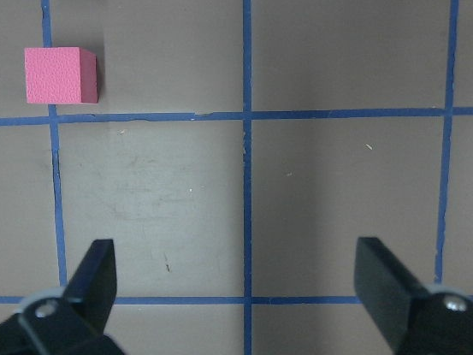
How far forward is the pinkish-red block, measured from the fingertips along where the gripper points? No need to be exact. Still 29 centimetres.
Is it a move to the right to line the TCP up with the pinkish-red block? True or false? False
